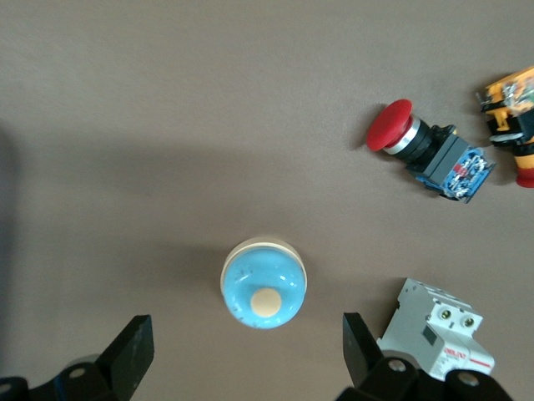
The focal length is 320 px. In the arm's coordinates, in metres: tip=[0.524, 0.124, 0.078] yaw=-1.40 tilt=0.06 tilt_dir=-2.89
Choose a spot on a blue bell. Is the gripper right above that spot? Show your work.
Blue bell: pixel (264, 285)
Going straight down, the gripper lands at: (251, 279)
Gap right in the picture: about 0.010 m
Gap up in the picture: about -0.004 m
Picture right, in the arm's axes = (cos(yaw), sin(yaw)) = (cos(-1.40), sin(-1.40)) = (0.170, -0.985)
Picture up, in the arm's axes = (-sin(yaw), cos(yaw)) = (0.985, 0.170)
Move = gap right * picture right + gap up * picture up = 0.010 * (0.170, -0.985) + (-0.004) * (0.985, 0.170) = (-0.002, -0.011) m
New position = tip + move = (0.524, 0.124) + (-0.002, -0.011) = (0.522, 0.113) m
Distance to move = sqrt((-0.002)^2 + (-0.011)^2) = 0.011 m
Lined up (within 0.02 m)? 0.011 < 0.02, so yes
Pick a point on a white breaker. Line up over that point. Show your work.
White breaker: pixel (438, 330)
Going straight down, the gripper lands at: (251, 279)
Gap right in the picture: about 0.122 m
Gap up in the picture: about -0.033 m
Picture right, in the arm's axes = (cos(yaw), sin(yaw)) = (cos(-1.40), sin(-1.40)) = (0.170, -0.985)
Picture up, in the arm's axes = (-sin(yaw), cos(yaw)) = (0.985, 0.170)
Move = gap right * picture right + gap up * picture up = 0.122 * (0.170, -0.985) + (-0.033) * (0.985, 0.170) = (-0.012, -0.126) m
New position = tip + move = (0.524, 0.124) + (-0.012, -0.126) = (0.512, -0.002) m
Distance to move = sqrt((-0.012)^2 + (-0.126)^2) = 0.127 m
Lined up to begin with (within 0.02 m)? 0.127 >= 0.02, so no
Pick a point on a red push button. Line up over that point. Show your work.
Red push button: pixel (425, 146)
Going straight down, the gripper lands at: (251, 279)
Gap right in the picture: about 0.113 m
Gap up in the picture: about 0.085 m
Picture right, in the arm's axes = (cos(yaw), sin(yaw)) = (cos(-1.40), sin(-1.40)) = (0.170, -0.985)
Picture up, in the arm's axes = (-sin(yaw), cos(yaw)) = (0.985, 0.170)
Move = gap right * picture right + gap up * picture up = 0.113 * (0.170, -0.985) + 0.085 * (0.985, 0.170) = (0.103, -0.097) m
New position = tip + move = (0.524, 0.124) + (0.103, -0.097) = (0.627, 0.027) m
Distance to move = sqrt(0.103^2 + (-0.097)^2) = 0.141 m
Lined up to begin with (within 0.02 m)? 0.141 >= 0.02, so no
